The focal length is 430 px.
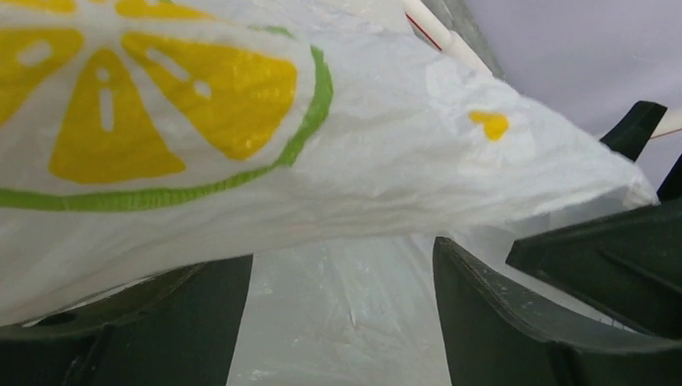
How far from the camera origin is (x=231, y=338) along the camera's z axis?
12.8 cm

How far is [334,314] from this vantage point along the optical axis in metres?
0.28

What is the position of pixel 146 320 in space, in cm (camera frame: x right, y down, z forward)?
(-3.5, 2.3, 7.8)

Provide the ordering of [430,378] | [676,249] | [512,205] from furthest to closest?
[430,378]
[676,249]
[512,205]

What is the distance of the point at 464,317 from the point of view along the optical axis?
10.4 centimetres

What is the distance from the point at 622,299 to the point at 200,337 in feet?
0.57

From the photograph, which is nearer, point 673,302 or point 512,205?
point 512,205

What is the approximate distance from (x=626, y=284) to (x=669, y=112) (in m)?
0.47

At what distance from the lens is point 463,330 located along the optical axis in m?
0.10

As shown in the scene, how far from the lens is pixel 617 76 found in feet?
1.74

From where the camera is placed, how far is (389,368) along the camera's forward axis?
11.48 inches

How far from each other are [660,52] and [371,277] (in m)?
0.47

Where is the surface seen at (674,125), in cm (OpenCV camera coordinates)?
(42.4, -8.6, 52.0)

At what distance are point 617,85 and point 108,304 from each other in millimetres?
627

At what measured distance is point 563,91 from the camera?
22.62 inches

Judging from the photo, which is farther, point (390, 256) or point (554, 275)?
point (390, 256)

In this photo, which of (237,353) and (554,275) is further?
(237,353)

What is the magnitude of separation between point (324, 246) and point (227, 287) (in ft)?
0.55

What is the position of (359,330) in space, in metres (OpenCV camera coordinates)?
(0.013, 0.092, 0.286)

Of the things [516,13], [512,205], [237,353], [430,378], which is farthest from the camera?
[516,13]

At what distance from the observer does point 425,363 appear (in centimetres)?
31.2

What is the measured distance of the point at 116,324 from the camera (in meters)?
0.07

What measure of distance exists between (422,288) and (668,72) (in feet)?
1.43
